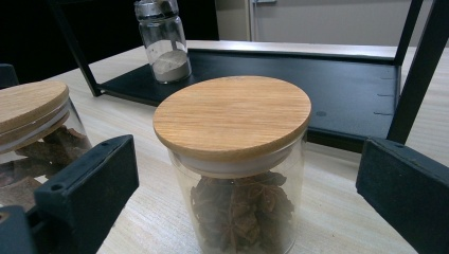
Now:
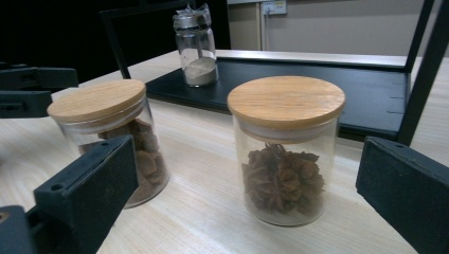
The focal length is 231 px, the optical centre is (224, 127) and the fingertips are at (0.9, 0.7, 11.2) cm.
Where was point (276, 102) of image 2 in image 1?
[216, 117]
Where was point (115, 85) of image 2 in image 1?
[31, 89]
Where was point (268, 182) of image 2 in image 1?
[214, 221]
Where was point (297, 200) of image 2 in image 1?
[255, 239]
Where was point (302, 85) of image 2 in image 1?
[259, 89]
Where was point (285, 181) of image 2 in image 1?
[238, 218]
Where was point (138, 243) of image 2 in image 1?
out of view
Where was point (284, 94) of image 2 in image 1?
[230, 105]
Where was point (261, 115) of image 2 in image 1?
[185, 141]
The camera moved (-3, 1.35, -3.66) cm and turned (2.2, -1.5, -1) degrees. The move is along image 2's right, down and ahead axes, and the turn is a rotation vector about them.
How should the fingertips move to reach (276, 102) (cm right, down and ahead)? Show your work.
Same point in image 1: (216, 117)
Lens distortion: small
Without the rotation = (216, 117) rotated by (-2.2, 1.5, 1) degrees = (222, 126)
Disparity in x = 222 - 276 = -54 px
Pixels from centre = 222 - 224 = -2 px
Depth = (focal length * move right - pixels from centre * move ahead) / disparity = (231 * (-3) - (-2) * (-3.66)) / (-54) = (-693 - 7.32) / (-54) = -700.32 / (-54) = 13.0 cm
Right of the camera = (x - centre x) * depth / focal length = (276 - 224) * 13.0 / 231 = 2.9 cm
Down from the camera = (y - centre y) * depth / focal length = (102 - 127) * 13.0 / 231 = -1.4 cm
From the fingertips = (right, down, depth) - fingertips = (2.9, -1.4, 13.0) - (0.9, 0.7, 11.2) = (2.0, -2.1, 1.8) cm
Would the fingertips close on that exact spot? no
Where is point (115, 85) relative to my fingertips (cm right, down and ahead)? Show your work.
Same point in image 1: (31, 89)
Lens distortion: small
Without the rotation = (31, 89) rotated by (-2.2, 1.5, 1) degrees = (43, 96)
Disparity in x = 43 - 115 = -72 px
Pixels from centre = 43 - 224 = -181 px
Depth = (focal length * move right - pixels from centre * move ahead) / disparity = (231 * (-3) - (-181) * (-3.66)) / (-72) = (-693 - 662.46) / (-72) = -1355.46 / (-72) = 18.8 cm
Right of the camera = (x - centre x) * depth / focal length = (115 - 224) * 18.8 / 231 = -8.9 cm
Down from the camera = (y - centre y) * depth / focal length = (85 - 127) * 18.8 / 231 = -3.4 cm
From the fingertips = (right, down, depth) - fingertips = (-8.9, -3.4, 18.8) - (0.9, 0.7, 11.2) = (-9.8, -4.1, 7.6) cm
Would the fingertips close on that exact spot? no
